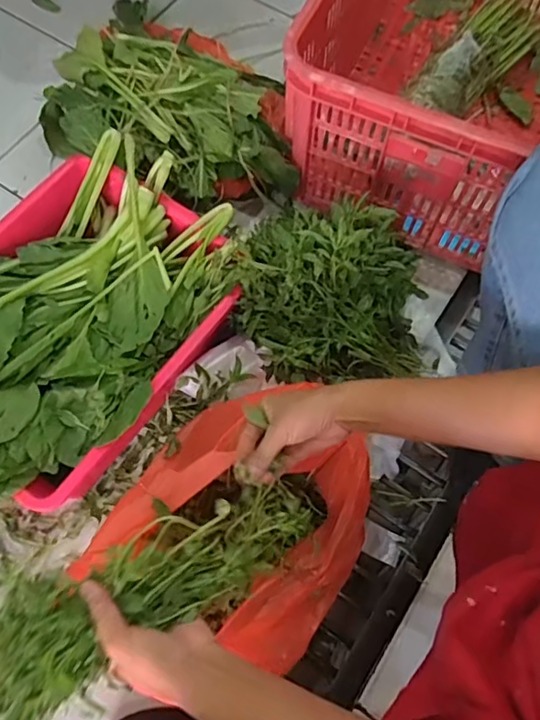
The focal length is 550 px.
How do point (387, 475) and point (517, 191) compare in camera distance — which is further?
point (387, 475)

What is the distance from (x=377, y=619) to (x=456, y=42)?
2.908ft

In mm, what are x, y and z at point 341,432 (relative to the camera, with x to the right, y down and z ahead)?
(65, 66, 500)

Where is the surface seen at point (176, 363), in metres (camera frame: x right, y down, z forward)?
(-0.111, 0.004, 0.655)

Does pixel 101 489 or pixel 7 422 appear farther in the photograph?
pixel 101 489

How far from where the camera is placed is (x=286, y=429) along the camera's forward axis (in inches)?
19.71

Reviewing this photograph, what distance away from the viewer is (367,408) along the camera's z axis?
47.5 cm

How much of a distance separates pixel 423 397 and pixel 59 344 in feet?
1.497

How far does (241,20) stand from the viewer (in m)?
1.111

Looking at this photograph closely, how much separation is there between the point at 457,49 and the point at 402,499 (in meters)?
0.725

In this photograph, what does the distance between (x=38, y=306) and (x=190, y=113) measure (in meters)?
0.362

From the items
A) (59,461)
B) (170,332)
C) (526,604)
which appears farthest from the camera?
(170,332)

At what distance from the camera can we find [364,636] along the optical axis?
2.175 ft

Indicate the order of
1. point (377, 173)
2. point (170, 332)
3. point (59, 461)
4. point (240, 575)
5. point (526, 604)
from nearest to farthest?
point (526, 604)
point (240, 575)
point (59, 461)
point (170, 332)
point (377, 173)

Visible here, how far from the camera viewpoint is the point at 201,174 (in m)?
0.811

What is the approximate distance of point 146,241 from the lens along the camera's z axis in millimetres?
729

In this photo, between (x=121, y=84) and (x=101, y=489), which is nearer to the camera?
(x=101, y=489)

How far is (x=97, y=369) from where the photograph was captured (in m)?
0.651

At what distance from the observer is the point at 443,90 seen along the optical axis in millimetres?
875

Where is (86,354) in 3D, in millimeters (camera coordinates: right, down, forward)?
(-226, -7, 679)

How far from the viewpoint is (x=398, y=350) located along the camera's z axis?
746mm

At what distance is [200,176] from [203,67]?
18.9 cm

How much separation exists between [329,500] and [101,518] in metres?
0.289
